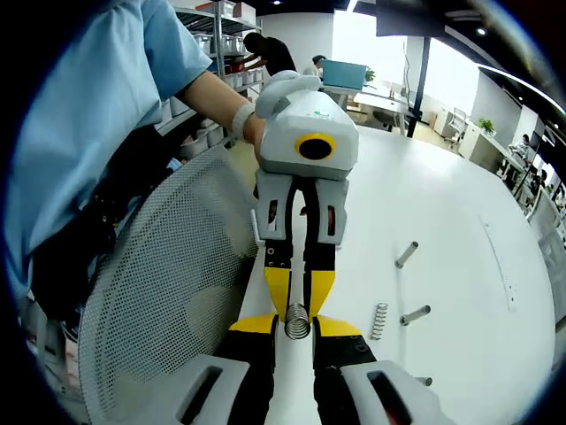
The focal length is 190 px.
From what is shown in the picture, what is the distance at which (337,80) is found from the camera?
5.588 ft

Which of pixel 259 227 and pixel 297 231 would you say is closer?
pixel 259 227

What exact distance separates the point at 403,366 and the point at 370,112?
423.2 centimetres

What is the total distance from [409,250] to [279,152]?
8.77 inches

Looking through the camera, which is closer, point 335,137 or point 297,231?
point 335,137

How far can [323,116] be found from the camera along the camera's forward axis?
0.342 feet

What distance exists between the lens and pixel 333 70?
160.8 centimetres

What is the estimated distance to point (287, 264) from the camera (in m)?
0.146

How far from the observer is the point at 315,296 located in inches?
5.56

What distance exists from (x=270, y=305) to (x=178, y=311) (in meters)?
0.129

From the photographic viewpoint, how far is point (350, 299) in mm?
237

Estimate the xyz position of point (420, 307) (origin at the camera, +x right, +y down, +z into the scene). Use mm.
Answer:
(198, 125, 217)

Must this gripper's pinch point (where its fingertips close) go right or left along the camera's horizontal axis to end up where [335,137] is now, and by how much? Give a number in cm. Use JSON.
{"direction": "right", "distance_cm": 2.5}

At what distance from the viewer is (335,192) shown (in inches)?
6.42

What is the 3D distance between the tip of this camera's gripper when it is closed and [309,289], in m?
0.024

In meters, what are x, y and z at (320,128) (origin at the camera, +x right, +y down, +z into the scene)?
(0.019, -0.061, 0.107)

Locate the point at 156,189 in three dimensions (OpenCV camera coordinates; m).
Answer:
(-0.171, -0.047, 0.192)

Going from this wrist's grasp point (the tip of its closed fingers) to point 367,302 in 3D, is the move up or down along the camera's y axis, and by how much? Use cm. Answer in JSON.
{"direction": "down", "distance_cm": 4.6}

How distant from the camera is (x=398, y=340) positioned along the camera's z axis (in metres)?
0.191

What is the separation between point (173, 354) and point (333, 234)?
0.249 meters

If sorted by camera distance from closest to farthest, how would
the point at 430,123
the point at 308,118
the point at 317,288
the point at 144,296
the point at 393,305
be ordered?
the point at 308,118, the point at 317,288, the point at 144,296, the point at 393,305, the point at 430,123

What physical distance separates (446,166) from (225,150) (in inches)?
28.56

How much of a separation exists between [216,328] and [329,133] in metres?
0.287

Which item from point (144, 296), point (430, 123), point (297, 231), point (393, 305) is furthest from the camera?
point (430, 123)

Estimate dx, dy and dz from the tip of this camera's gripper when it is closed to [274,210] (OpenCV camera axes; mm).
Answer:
(-18, -75, 32)

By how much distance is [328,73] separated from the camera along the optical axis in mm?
1674

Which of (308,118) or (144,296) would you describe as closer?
(308,118)
